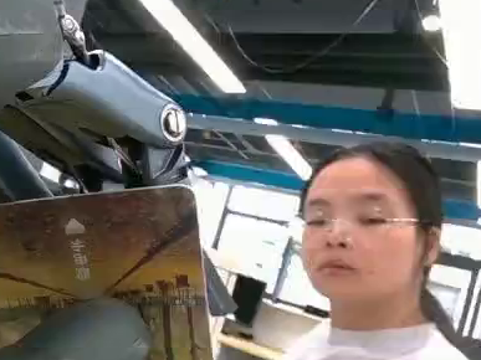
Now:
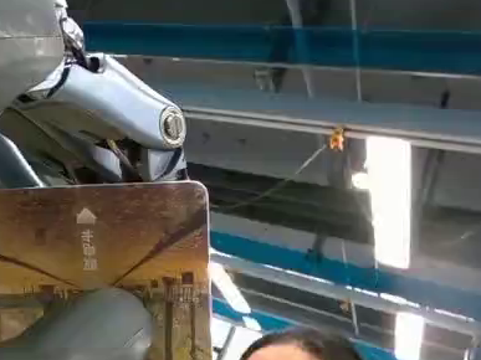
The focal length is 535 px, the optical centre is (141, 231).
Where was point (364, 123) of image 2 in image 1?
out of view
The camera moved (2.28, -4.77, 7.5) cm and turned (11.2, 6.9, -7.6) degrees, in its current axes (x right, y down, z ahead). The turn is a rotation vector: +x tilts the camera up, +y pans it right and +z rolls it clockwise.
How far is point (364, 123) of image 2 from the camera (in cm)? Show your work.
Same point in image 1: out of view, so can't triangulate
Depth by eye ≈ 162.4 cm
